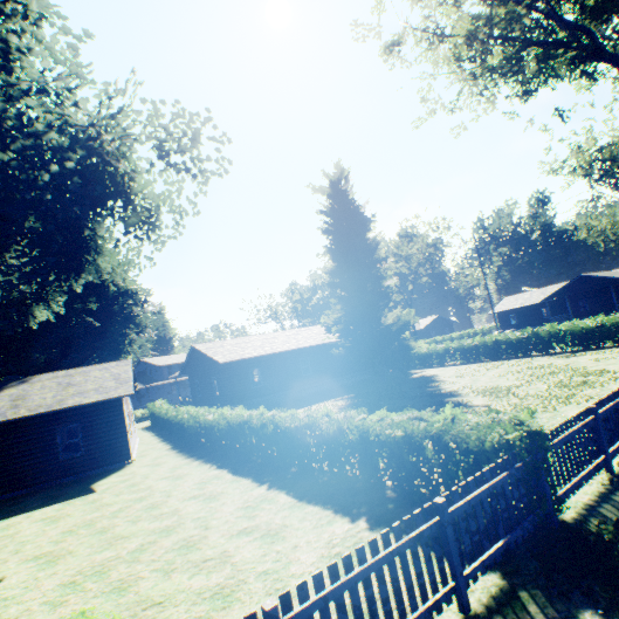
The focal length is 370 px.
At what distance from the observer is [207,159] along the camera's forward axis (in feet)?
57.2

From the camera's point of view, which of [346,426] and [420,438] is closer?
[420,438]

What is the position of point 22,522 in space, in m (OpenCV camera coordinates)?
(-9.90, 7.38, 12.62)

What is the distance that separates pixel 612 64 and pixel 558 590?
63.1 feet

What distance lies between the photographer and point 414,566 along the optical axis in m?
4.38

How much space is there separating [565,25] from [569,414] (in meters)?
14.1

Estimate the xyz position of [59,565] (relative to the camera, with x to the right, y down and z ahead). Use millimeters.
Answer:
(-5827, 5984, 8470)

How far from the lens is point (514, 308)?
5915 centimetres

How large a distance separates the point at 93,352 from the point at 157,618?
1556 inches

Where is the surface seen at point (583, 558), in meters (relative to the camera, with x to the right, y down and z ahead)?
(3.83, 3.49, 5.12)

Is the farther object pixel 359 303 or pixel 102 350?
pixel 102 350

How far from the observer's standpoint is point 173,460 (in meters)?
17.9

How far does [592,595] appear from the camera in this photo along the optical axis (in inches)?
176

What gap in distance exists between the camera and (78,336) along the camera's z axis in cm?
4052

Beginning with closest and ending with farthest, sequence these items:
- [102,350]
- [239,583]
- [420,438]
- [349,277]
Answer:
[239,583]
[420,438]
[349,277]
[102,350]

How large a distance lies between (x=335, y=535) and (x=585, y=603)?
163 inches

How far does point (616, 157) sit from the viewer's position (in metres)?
37.5

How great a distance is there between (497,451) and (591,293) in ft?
191

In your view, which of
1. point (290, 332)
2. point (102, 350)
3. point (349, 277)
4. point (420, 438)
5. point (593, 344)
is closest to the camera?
point (420, 438)

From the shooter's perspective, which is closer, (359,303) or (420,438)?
(420,438)

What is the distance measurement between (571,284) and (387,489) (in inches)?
2052

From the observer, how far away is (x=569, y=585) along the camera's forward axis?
4.69 meters

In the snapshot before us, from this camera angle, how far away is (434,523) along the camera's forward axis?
4.64 meters
